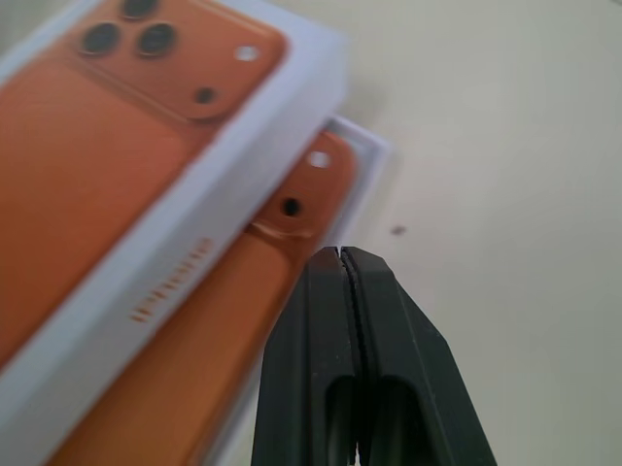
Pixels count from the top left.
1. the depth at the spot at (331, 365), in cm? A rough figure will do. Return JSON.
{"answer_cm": 6}
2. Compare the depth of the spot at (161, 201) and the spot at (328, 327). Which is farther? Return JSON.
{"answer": "spot at (161, 201)"}
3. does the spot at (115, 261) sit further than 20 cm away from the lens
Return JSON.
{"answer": false}
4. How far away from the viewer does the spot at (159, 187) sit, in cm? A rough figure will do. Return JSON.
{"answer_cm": 10}
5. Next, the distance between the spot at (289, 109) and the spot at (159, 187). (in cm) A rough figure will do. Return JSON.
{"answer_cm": 4}
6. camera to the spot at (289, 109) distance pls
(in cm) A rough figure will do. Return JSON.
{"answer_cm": 11}
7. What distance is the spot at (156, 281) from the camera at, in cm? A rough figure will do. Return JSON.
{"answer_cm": 10}
